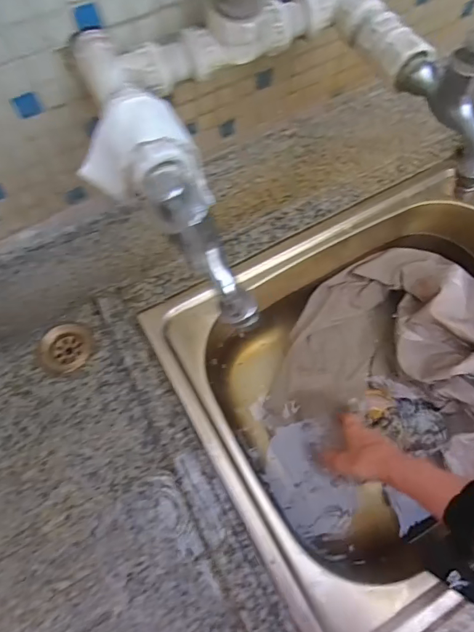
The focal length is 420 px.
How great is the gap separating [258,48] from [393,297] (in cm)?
48.3

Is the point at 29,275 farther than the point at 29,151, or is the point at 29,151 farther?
the point at 29,275

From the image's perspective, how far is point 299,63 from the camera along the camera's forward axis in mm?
444

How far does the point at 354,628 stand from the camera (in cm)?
43.1

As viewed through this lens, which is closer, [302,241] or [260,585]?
[260,585]

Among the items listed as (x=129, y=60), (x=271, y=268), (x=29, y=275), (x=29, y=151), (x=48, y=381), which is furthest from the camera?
(x=271, y=268)

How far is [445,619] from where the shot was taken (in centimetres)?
42.7

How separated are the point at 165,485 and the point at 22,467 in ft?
0.561

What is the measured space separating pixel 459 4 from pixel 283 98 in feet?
0.765

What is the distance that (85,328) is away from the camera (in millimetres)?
567

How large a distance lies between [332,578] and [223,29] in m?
0.522

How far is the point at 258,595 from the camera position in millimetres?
423

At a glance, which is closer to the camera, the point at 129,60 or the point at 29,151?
the point at 129,60

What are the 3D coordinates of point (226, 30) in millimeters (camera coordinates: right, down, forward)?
(-7, -207, 308)

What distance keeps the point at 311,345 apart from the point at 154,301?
26.6 centimetres

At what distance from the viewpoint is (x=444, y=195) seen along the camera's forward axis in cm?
65.9

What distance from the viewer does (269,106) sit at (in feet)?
1.553

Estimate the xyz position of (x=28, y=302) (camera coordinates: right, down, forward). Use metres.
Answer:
(-0.253, -0.016, 0.512)

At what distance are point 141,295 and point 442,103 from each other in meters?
0.415

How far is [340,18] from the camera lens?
341 mm

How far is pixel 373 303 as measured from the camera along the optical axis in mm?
700

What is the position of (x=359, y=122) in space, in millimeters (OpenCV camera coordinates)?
(159, -250, 550)

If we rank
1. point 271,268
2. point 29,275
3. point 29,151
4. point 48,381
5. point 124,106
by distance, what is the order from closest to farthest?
point 124,106 < point 29,151 < point 29,275 < point 48,381 < point 271,268
